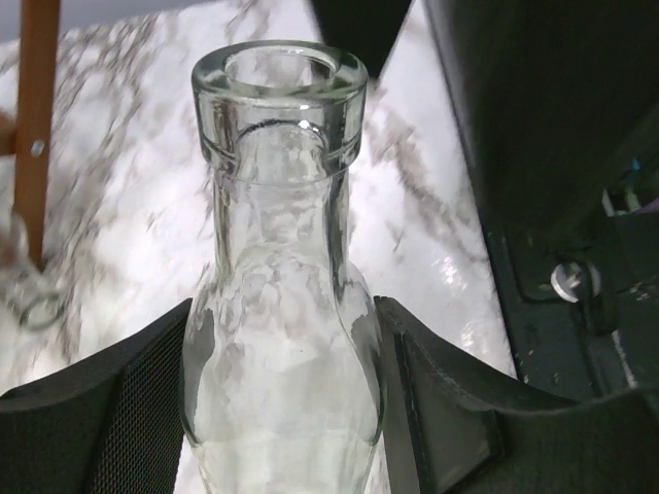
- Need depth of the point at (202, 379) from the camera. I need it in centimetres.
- 11 centimetres
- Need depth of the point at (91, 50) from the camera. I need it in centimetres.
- 45 centimetres
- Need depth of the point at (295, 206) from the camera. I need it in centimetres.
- 9 centimetres
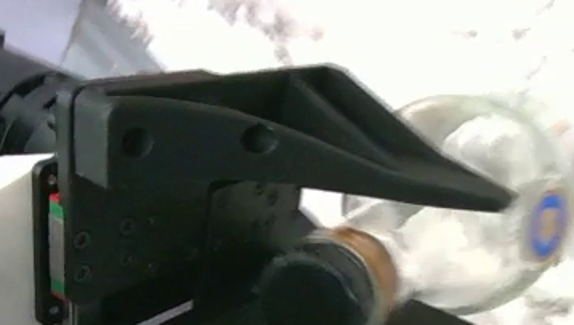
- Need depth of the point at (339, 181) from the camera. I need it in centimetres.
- 19 centimetres
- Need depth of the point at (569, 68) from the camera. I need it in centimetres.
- 38 centimetres
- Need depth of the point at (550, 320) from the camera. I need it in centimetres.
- 37 centimetres
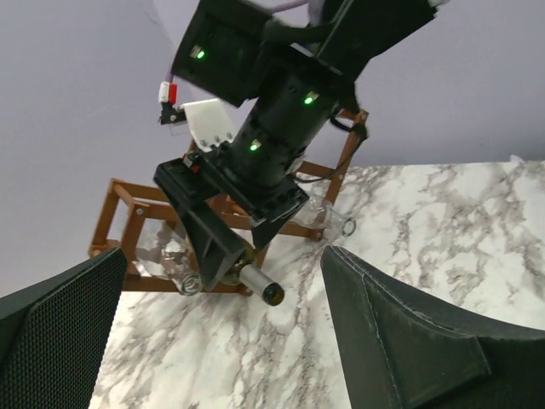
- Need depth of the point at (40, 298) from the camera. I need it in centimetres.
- 9 centimetres
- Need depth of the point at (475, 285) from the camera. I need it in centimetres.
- 48 centimetres
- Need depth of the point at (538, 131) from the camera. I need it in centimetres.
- 66 centimetres
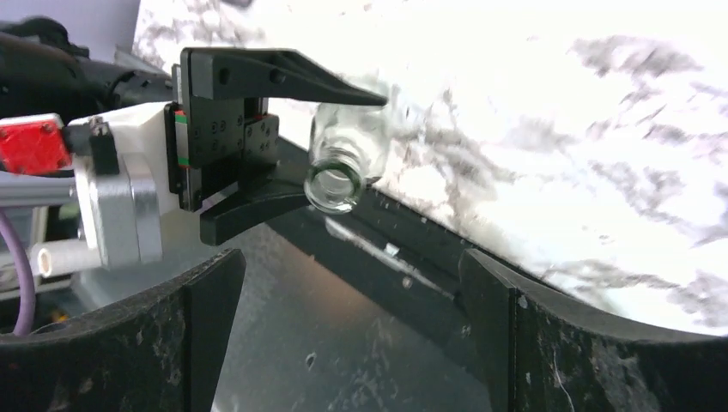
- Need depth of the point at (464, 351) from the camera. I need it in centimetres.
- 39 centimetres
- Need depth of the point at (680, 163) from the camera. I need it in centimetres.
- 29 centimetres
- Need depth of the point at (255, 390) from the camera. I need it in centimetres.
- 57 centimetres
